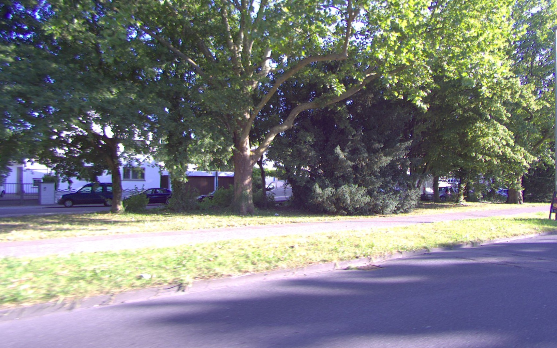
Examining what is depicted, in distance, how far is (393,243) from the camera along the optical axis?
7.95 m

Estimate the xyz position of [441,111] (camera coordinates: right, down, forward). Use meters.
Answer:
(9.84, -3.63, 19.51)

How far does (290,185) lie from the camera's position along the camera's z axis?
20417 millimetres

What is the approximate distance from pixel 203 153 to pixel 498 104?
19.4m

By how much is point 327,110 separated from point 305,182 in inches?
198

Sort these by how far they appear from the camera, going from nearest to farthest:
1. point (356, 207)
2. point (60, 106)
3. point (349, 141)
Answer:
point (60, 106) < point (356, 207) < point (349, 141)

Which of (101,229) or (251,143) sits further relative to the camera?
(251,143)

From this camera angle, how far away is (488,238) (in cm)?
960

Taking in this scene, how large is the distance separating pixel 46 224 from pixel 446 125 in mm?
21070

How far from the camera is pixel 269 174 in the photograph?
132 feet

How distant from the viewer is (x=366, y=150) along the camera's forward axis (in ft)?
61.0

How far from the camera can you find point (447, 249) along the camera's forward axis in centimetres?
829

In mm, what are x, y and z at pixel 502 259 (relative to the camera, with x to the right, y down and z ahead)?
(4784, 1751, 6851)

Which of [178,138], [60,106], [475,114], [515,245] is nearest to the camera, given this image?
[515,245]

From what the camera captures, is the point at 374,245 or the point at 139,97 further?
the point at 139,97

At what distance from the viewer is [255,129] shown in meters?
19.5

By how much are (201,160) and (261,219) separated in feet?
11.7

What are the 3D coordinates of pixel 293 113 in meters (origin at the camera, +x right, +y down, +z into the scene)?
(0.78, -3.01, 16.67)

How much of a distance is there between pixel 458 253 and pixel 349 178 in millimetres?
8774

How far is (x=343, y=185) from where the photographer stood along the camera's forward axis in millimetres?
15243

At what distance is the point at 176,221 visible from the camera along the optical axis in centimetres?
1221

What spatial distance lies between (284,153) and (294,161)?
25.1 inches

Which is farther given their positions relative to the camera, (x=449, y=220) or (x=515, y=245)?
(x=449, y=220)
